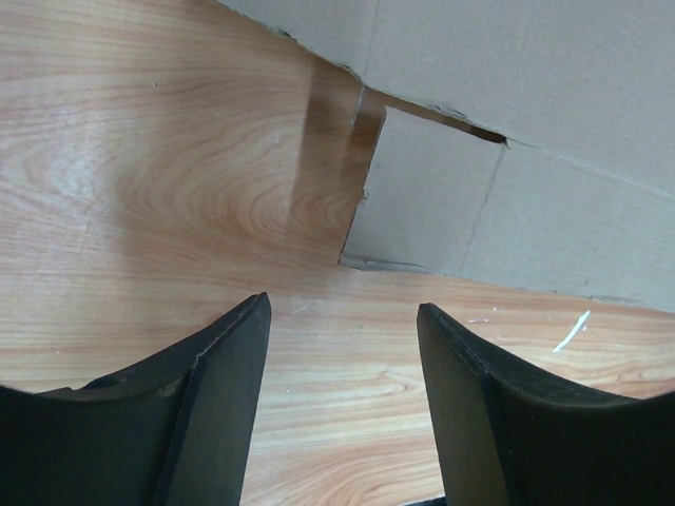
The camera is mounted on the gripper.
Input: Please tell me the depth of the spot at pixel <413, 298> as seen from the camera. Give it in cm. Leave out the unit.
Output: 19.8
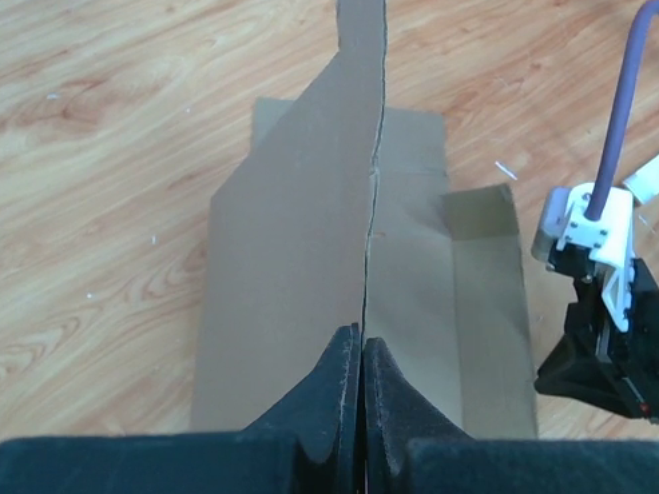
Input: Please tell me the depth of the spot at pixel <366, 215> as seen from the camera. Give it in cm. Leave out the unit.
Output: 15.2
